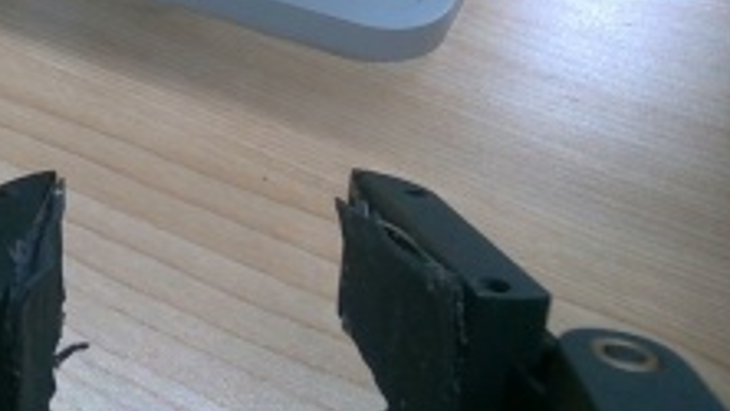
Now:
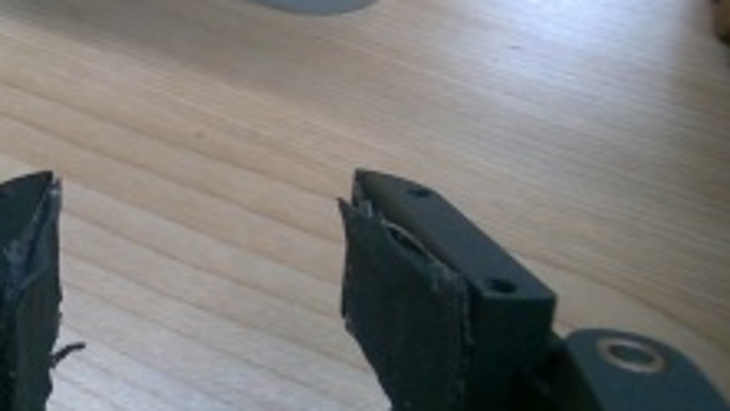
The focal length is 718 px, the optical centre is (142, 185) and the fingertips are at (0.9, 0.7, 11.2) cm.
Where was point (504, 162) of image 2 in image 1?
[565, 214]
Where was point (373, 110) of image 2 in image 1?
[434, 158]
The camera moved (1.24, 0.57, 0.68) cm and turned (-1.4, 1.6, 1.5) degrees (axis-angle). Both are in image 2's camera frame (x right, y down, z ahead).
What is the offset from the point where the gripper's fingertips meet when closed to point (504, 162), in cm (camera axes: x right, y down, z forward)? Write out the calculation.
Match in image 1: (565, 214)
Lens distortion: small
With the camera's turn undone = (565, 214) rotated by (1.4, -1.6, -1.5) degrees = (539, 185)
Shift in x = 539 - 504 = 35 px
Pixels from centre = 539 - 142 = 397 px
Depth = (focal length * move right - pixels from centre * move ahead) / shift = (718 * 1.24 - 397 * 0.68) / 35 = (890.32 - 269.96) / 35 = 620.36 / 35 = 17.7 cm
Right of the camera = (x - centre x) * depth / focal length = (504 - 142) * 17.7 / 718 = 8.9 cm
Down from the camera = (y - centre y) * depth / focal length = (162 - 185) * 17.7 / 718 = -0.6 cm
Offset = (right, down, depth) - fingertips = (8.9, -0.6, 17.7) - (0.9, 0.7, 11.2) = (8.0, -1.3, 6.5) cm
Between the fingers? no
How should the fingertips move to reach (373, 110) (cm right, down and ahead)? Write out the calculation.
Match in image 1: (434, 158)
Lens distortion: small
With the camera's turn undone = (434, 158) rotated by (1.4, -1.6, -1.5) degrees = (410, 133)
Shift in x = 410 - 373 = 37 px
Pixels from centre = 410 - 142 = 268 px
Depth = (focal length * move right - pixels from centre * move ahead) / shift = (718 * 1.24 - 268 * 0.68) / 37 = (890.32 - 182.24) / 37 = 708.08 / 37 = 19.1 cm
Right of the camera = (x - centre x) * depth / focal length = (373 - 142) * 19.1 / 718 = 6.1 cm
Down from the camera = (y - centre y) * depth / focal length = (110 - 185) * 19.1 / 718 = -2.0 cm
Offset = (right, down, depth) - fingertips = (6.1, -2.0, 19.1) - (0.9, 0.7, 11.2) = (5.2, -2.7, 7.9) cm
Between the fingers? no
